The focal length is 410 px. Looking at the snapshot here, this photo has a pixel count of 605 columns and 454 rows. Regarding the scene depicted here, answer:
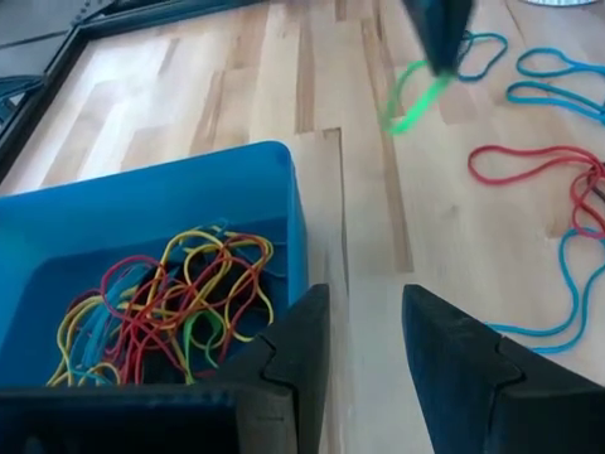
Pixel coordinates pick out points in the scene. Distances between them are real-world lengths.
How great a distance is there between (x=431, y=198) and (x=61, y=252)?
303mm

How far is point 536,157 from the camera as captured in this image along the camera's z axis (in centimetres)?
29.1

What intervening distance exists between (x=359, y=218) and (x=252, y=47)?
29.5 cm

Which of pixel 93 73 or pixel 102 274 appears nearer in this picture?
pixel 102 274

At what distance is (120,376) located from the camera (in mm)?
250

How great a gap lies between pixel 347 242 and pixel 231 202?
93 mm

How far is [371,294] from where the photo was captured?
0.26 metres

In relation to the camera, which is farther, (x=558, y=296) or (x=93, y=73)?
(x=93, y=73)

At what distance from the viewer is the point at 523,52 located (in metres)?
0.36

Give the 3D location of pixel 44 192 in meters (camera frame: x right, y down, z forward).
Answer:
(-0.184, -0.025, 0.304)

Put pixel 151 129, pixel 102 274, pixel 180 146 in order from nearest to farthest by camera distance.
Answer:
pixel 102 274 → pixel 180 146 → pixel 151 129

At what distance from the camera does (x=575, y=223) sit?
250mm

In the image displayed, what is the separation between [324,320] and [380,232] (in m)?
0.21

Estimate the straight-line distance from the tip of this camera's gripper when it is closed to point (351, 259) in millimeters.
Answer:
174

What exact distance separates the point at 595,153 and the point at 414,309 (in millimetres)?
276

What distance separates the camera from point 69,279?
13.20 inches

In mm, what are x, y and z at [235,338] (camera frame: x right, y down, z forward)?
(-41, 69, 255)

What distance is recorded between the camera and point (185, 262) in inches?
10.53

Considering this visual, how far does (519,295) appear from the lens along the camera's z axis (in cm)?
23.5

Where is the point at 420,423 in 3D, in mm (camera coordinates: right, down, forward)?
(63, 104, 211)

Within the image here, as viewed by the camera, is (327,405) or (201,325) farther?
(201,325)

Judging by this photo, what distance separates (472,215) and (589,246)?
0.241ft

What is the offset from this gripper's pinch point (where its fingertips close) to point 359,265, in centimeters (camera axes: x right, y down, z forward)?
(2.2, 0.6, 16.9)

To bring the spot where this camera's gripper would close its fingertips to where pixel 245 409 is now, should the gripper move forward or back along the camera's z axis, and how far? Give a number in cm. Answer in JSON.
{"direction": "back", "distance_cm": 7.3}

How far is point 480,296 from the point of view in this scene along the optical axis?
241 mm

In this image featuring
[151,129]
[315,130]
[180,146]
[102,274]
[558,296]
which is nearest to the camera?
[558,296]

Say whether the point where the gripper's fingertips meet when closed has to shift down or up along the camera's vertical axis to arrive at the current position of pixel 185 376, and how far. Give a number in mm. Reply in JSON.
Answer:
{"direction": "down", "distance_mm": 66}
